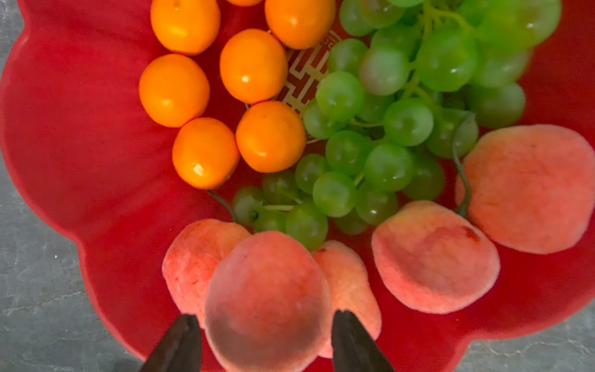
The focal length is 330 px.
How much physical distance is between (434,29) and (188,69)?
0.104m

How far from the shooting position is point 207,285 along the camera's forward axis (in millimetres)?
130

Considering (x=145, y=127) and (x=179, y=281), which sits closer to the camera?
(x=179, y=281)

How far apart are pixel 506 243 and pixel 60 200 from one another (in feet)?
0.571

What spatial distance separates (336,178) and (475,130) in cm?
5.5

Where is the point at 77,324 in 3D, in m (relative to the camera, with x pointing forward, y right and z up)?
(0.199, -0.136, -0.079)

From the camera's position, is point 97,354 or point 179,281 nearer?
point 179,281

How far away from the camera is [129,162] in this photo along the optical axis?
154 millimetres

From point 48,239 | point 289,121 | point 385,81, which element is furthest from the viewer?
point 48,239

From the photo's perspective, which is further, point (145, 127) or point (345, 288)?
point (145, 127)

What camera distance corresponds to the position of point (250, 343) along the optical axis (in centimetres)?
8.8

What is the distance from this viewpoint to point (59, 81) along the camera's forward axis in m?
0.132

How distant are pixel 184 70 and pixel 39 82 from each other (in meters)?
0.062

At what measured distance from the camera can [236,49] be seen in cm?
13.8

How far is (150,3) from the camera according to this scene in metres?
0.144

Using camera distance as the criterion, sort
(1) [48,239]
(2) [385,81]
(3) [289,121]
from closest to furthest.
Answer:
(2) [385,81]
(3) [289,121]
(1) [48,239]

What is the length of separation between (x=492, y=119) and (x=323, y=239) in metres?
0.081

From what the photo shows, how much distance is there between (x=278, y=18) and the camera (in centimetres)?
13.6

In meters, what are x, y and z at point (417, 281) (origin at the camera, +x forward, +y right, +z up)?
(0.124, 0.041, -0.030)

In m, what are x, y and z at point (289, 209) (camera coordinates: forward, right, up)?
(0.156, -0.005, -0.010)

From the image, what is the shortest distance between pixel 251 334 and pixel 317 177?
7.0 cm

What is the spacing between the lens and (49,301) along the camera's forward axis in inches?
7.74

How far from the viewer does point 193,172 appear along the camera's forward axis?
0.147 metres
